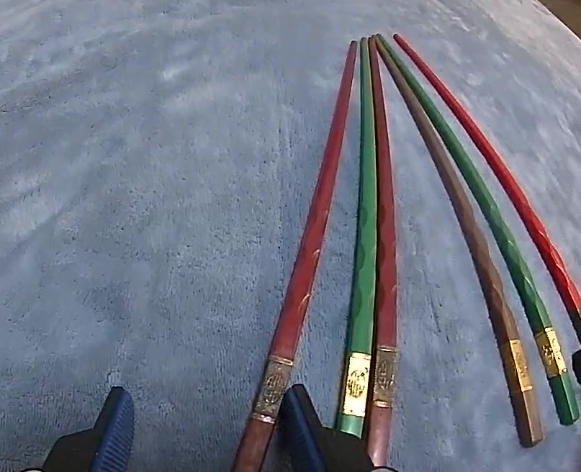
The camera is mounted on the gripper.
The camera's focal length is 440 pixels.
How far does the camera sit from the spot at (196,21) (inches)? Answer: 9.1 in.
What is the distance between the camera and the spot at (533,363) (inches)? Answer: 6.0 in.
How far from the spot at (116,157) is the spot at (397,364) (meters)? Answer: 0.127 m.
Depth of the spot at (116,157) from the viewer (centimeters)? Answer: 15.9 cm.
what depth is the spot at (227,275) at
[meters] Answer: 0.142 m.
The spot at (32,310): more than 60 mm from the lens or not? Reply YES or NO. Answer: YES.
